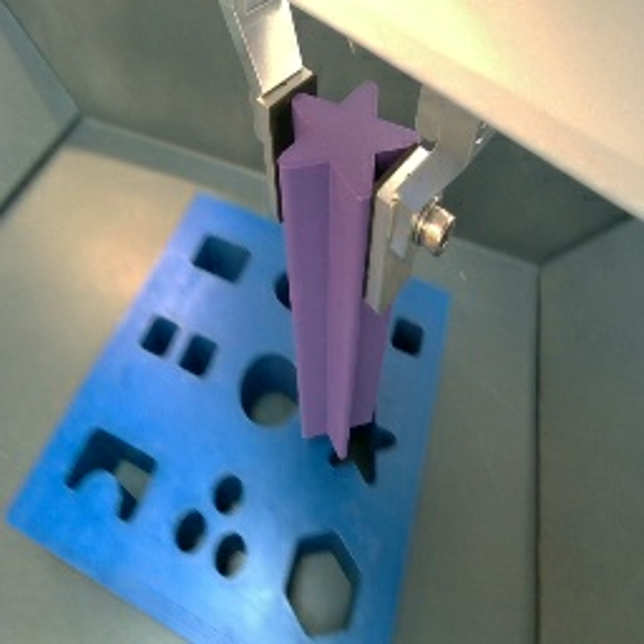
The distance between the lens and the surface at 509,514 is 29 cm.
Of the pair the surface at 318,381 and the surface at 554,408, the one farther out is the surface at 554,408.
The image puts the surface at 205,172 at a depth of 44 cm.
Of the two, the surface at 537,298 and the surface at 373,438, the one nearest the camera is the surface at 373,438.
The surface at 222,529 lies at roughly 23 cm from the camera.
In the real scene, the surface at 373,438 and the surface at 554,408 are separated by 15 cm, point to point.
